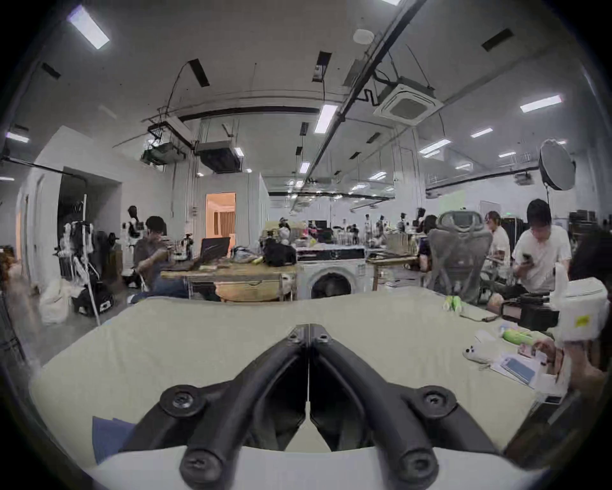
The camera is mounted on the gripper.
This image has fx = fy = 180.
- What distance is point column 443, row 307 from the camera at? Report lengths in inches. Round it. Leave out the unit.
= 31
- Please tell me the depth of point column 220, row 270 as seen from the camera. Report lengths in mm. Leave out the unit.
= 1138
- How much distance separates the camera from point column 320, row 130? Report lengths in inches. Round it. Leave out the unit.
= 151
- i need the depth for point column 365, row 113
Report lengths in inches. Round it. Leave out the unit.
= 202
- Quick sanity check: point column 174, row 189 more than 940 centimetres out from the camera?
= No.
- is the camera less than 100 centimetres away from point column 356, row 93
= No.
